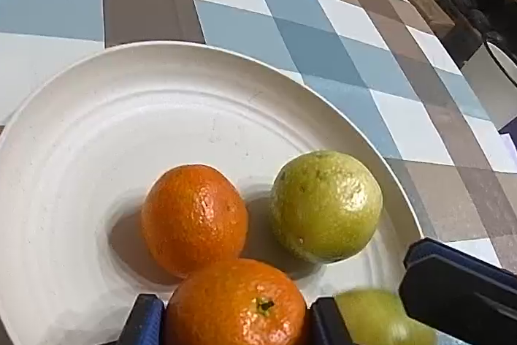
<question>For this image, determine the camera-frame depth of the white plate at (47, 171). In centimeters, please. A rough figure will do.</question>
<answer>~20 cm</answer>
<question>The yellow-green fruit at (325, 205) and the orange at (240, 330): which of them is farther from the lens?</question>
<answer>the yellow-green fruit</answer>
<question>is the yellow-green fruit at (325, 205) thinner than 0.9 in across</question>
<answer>no</answer>
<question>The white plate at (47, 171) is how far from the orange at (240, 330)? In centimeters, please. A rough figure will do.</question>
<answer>~13 cm</answer>
